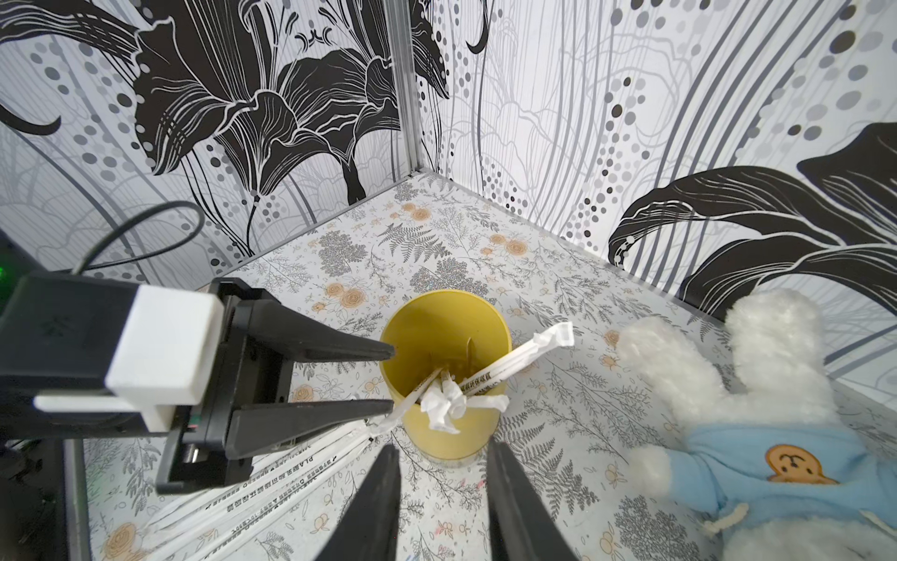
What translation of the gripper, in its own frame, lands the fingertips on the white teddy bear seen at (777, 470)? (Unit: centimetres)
26.9 cm to the right, 15.4 cm down, 10.3 cm forward
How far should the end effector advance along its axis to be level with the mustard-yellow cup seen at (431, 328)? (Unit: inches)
8.6 in
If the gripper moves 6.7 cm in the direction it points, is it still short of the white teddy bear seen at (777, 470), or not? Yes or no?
Yes
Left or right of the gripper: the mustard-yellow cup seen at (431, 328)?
Left
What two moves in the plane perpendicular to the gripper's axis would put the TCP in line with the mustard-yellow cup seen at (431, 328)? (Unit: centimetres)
1.6 cm to the left, 10.5 cm down
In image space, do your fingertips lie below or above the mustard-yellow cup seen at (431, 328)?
Below
